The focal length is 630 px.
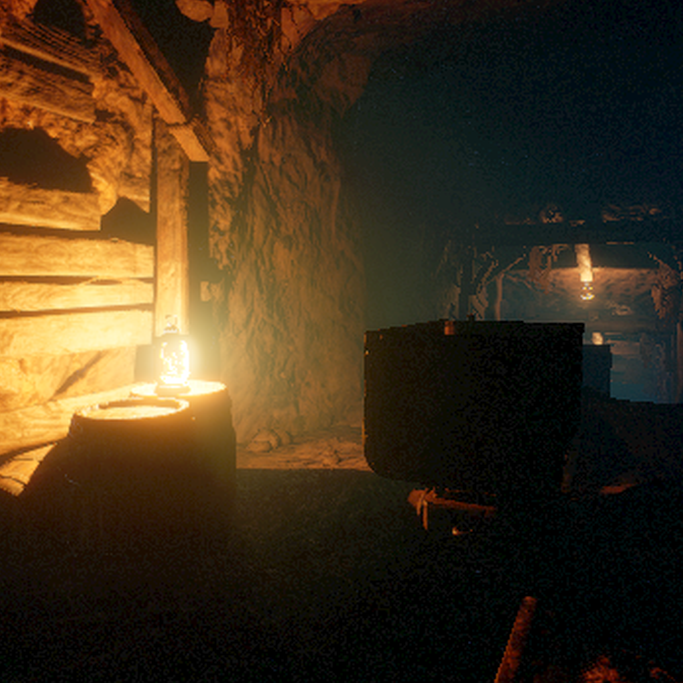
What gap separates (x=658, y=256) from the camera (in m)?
13.0

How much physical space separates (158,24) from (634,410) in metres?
5.84

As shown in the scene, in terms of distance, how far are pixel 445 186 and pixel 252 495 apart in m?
8.02

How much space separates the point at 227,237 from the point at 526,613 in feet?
13.3

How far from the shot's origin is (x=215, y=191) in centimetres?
560

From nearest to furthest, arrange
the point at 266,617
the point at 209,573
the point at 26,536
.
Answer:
the point at 266,617 → the point at 26,536 → the point at 209,573

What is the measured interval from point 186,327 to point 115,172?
1197 mm

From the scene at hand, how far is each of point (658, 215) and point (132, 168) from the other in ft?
34.3

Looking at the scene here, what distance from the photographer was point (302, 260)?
7360 millimetres

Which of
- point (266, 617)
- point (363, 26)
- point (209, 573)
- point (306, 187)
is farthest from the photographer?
point (306, 187)

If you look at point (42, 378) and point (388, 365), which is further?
point (42, 378)

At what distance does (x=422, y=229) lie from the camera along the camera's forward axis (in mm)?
11466

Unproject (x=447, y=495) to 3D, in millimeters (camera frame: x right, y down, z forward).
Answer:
(598, 850, 3546)

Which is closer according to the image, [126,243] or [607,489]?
[126,243]

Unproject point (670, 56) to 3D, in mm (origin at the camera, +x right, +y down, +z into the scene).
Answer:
(4240, -3678, 7823)

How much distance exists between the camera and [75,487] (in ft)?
10.8

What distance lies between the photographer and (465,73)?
29.0 ft

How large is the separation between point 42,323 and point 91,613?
1.68 m

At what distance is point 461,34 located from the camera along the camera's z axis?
6.87m

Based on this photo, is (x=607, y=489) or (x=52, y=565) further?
(x=607, y=489)

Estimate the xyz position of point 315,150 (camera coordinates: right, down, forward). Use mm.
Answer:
(-289, -2233, 7241)

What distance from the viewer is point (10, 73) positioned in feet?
11.7

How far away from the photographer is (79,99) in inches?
157
